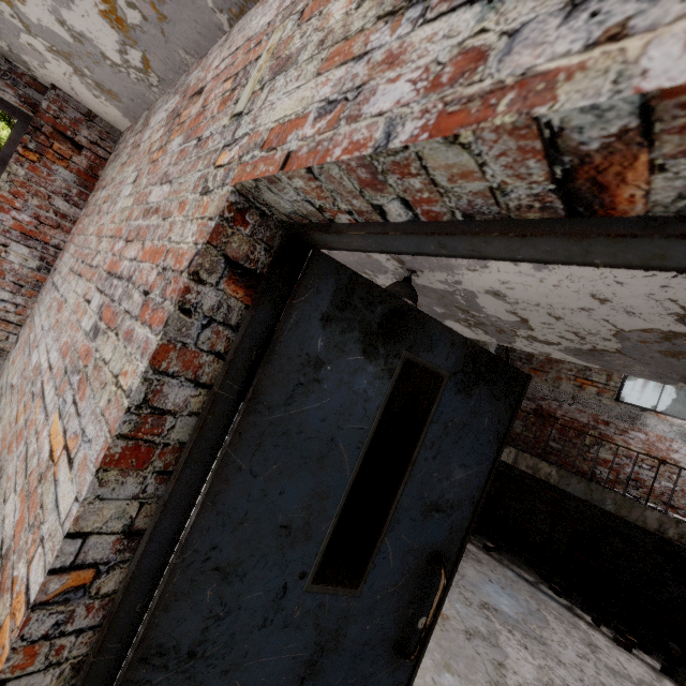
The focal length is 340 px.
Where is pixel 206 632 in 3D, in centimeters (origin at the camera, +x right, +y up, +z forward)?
(-44, -92, 109)

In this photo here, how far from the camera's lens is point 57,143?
10.8 ft

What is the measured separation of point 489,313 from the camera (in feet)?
13.8

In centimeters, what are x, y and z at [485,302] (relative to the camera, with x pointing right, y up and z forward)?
(162, 46, 392)

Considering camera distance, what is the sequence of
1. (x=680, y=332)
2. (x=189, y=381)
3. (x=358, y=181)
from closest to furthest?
(x=358, y=181)
(x=189, y=381)
(x=680, y=332)

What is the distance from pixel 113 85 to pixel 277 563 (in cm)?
362

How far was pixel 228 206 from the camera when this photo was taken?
0.96 metres

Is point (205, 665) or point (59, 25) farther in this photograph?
point (59, 25)

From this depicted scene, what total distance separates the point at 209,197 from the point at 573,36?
3.10ft

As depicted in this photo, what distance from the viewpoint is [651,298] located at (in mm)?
2465

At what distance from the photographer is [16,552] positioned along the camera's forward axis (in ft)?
3.57

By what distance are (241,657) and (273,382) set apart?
3.08 feet

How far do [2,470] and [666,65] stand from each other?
2526mm

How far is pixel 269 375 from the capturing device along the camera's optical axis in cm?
109

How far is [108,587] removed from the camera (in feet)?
3.24

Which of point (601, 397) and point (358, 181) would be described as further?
point (601, 397)

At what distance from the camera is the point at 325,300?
1.14 meters

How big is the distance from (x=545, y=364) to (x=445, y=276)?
6.40m

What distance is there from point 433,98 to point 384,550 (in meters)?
1.45

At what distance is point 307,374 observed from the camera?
114 cm

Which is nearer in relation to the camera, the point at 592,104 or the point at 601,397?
the point at 592,104

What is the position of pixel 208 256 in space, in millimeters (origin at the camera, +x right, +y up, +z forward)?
(-375, 241, 957)

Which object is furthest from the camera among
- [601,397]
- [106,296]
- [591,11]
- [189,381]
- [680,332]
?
[601,397]
